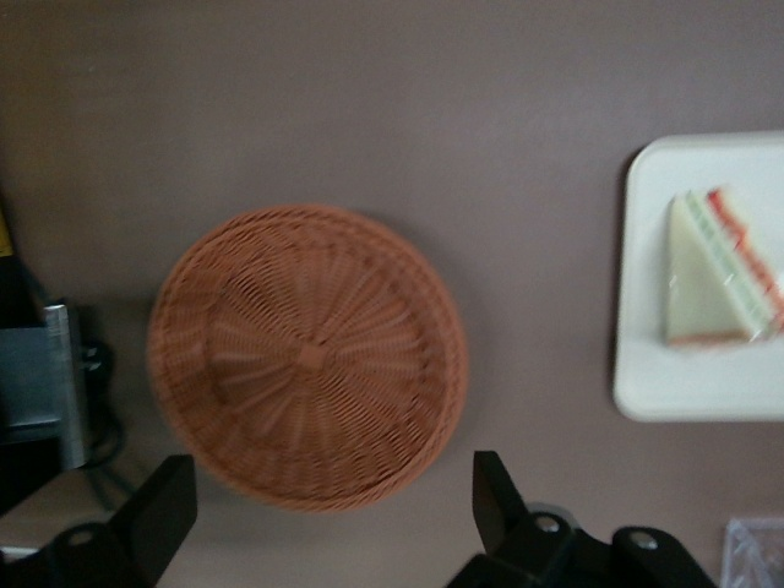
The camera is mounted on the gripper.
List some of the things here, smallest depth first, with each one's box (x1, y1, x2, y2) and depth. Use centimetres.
sandwich wedge: [665, 189, 784, 345]; 38.5 cm
white rectangular plate: [614, 132, 784, 420]; 46.9 cm
brown wicker basket: [148, 206, 468, 511]; 48.0 cm

